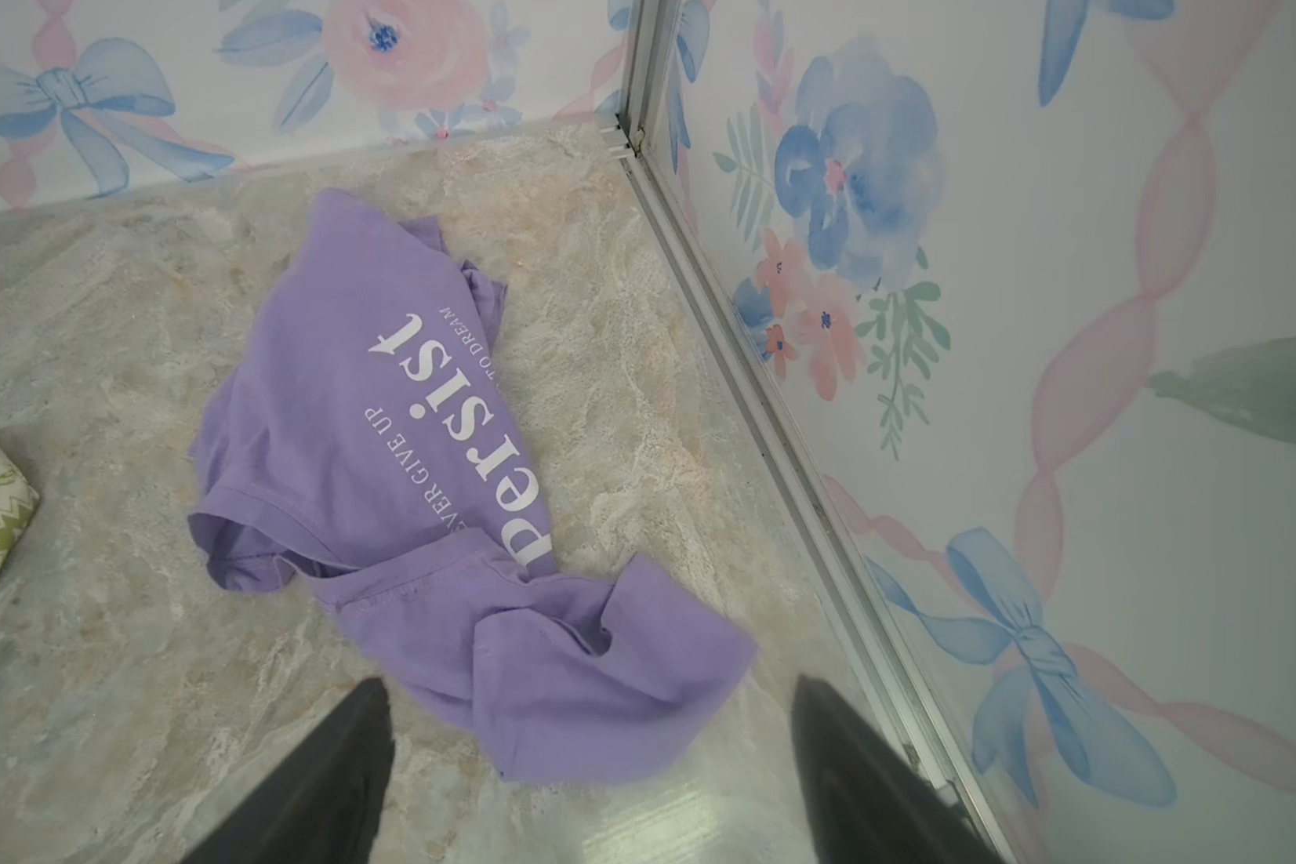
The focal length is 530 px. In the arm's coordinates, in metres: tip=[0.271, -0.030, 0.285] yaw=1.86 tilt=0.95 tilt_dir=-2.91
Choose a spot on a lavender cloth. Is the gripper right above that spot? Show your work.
Lavender cloth: at (368, 480)
Spot straight below the gripper: (553, 704)
Error right in the image ≈ -0.128 m
Error up in the image ≈ 0.127 m
Image right, in the arm's axes = (cos(yaw), sin(yaw)) = (cos(1.86), sin(1.86)) = (-0.285, 0.958)
Image up, in the arm's axes = (-sin(yaw), cos(yaw)) = (-0.958, -0.285)
Move = error right · image right + error up · image up = -0.128 · (-0.285, 0.958) + 0.127 · (-0.958, -0.285) = (-0.085, -0.159) m
New position = tip + move = (0.271, -0.030) + (-0.085, -0.159) = (0.186, -0.189) m
Distance to move = √((-0.085)² + (-0.159)²) = 0.180 m
Lined up (within 0.02 m)? 0.180 ≥ 0.02, so no
